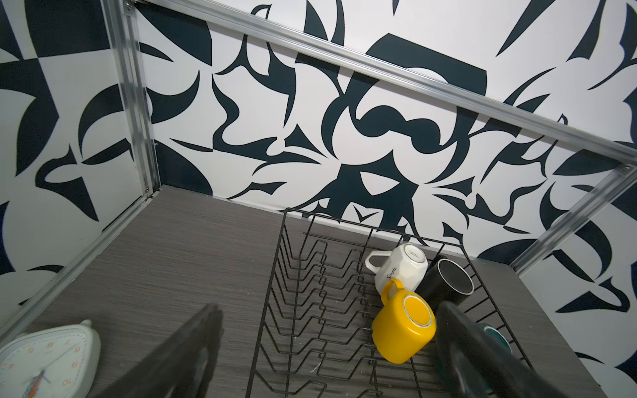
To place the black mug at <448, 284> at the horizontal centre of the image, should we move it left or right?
left
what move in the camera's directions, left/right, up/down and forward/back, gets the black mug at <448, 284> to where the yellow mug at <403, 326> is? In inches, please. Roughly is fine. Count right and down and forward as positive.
[-5, 1, -4]
